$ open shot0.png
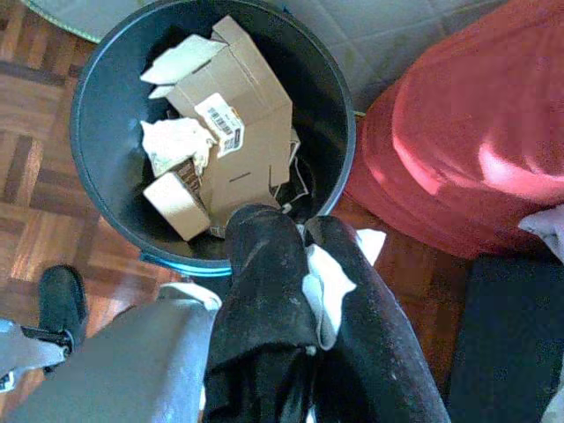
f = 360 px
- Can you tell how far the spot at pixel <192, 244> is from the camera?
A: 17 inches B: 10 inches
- A
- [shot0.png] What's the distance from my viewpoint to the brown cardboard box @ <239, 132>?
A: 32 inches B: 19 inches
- B
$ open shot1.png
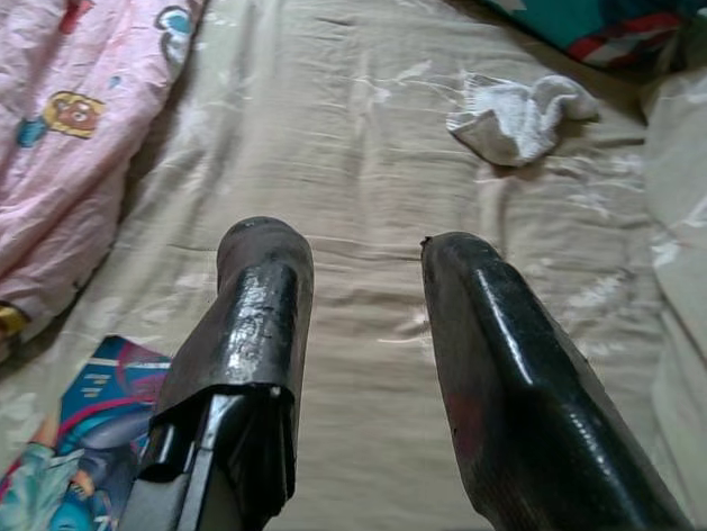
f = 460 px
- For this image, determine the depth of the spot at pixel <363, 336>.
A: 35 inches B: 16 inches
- B
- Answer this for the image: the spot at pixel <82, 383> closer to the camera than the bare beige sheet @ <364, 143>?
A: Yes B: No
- A
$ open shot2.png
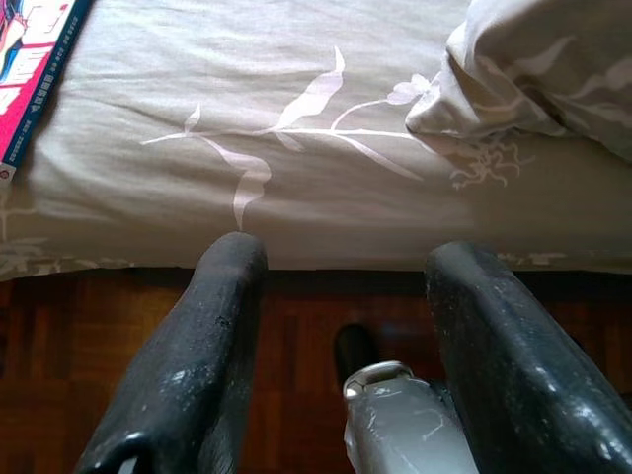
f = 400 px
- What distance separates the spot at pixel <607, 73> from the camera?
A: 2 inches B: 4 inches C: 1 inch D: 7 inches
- D
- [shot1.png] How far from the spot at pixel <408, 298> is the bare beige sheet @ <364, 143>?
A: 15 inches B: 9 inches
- B
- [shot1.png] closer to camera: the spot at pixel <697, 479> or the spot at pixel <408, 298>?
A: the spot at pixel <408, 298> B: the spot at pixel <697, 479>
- B
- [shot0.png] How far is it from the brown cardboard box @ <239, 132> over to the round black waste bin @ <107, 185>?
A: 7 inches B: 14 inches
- A
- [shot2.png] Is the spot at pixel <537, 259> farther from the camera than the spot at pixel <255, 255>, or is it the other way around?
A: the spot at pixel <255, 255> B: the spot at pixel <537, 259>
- B
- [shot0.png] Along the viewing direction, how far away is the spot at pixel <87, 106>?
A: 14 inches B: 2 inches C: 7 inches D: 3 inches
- A
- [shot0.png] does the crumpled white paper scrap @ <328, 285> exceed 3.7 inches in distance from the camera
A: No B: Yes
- A
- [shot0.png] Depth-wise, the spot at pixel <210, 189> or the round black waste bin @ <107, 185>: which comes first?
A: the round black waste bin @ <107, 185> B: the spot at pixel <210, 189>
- A
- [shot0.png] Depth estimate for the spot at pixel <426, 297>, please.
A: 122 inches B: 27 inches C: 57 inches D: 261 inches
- B
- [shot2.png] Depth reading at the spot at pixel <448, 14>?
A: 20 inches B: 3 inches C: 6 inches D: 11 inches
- D
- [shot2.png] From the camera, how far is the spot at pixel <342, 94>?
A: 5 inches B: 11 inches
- B
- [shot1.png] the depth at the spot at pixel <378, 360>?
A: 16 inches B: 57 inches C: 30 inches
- A
